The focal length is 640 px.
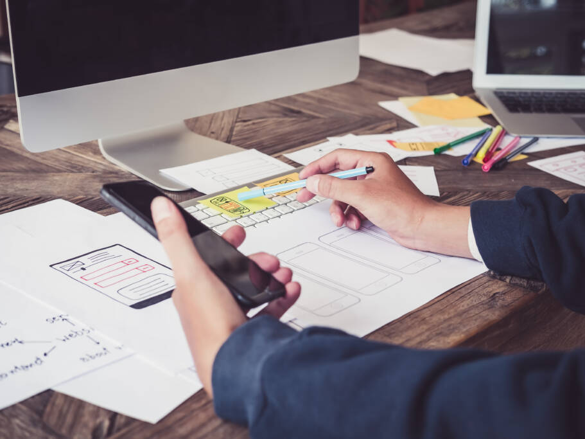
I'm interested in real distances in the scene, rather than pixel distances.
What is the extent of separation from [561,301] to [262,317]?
36 cm

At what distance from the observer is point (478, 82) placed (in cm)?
135

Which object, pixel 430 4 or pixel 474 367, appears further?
pixel 430 4

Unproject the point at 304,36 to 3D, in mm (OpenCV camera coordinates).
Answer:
(20, -306, 1064)

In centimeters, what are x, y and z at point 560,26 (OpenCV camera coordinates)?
(56, -40, 133)

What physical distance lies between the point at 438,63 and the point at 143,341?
122 centimetres

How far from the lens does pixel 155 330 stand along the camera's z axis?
577mm

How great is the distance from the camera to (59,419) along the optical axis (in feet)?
1.57

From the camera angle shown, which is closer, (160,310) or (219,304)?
(219,304)

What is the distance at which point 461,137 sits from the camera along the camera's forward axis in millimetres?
1132

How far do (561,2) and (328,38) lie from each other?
0.56 meters

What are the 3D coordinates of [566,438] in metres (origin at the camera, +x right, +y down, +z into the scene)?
(0.17, 0.13, 0.39)

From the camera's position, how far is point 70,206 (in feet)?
2.76

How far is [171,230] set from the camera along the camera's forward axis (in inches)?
19.9

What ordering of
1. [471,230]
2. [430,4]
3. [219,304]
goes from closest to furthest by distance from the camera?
[219,304] → [471,230] → [430,4]

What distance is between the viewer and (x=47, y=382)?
512 millimetres

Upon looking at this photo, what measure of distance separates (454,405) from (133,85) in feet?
2.07

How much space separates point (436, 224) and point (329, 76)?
48 centimetres

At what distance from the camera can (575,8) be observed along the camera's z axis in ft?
4.34

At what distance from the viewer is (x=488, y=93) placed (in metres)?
1.31

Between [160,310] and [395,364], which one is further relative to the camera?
[160,310]

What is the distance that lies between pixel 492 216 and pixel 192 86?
0.47 metres

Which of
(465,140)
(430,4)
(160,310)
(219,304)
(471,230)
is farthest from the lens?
(430,4)
